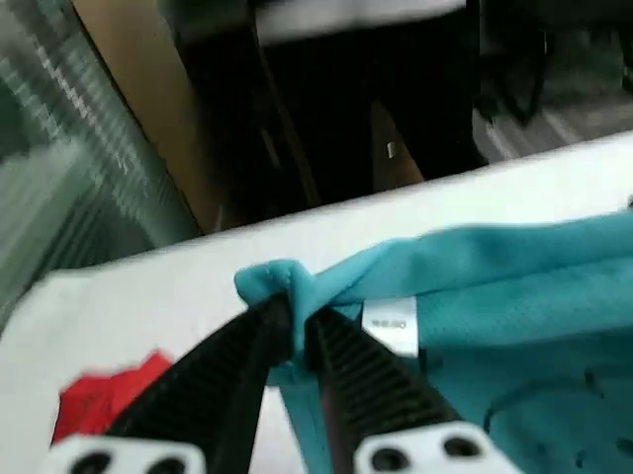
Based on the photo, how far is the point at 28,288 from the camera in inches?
29.53

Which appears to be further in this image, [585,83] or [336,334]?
[585,83]

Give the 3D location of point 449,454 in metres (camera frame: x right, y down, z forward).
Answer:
(0.022, 0.036, 0.074)

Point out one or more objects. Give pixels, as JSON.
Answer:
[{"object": "teal shirt", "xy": [475, 287]}]

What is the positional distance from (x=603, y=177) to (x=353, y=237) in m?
0.309

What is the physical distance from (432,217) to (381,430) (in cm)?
50.4

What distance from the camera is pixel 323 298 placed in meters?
0.130

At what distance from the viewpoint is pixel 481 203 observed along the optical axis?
0.560 m

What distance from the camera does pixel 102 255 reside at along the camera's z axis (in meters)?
1.020

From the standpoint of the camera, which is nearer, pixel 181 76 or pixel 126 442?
pixel 126 442

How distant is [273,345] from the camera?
0.394 ft

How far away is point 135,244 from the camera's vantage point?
1186mm

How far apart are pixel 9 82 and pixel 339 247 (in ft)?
2.357

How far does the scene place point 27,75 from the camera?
2.897 feet

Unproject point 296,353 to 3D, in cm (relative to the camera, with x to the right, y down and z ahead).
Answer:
(-0.6, 3.4, 12.9)

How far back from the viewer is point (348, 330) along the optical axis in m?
0.115

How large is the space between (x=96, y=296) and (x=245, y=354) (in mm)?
588

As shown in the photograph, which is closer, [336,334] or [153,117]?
[336,334]
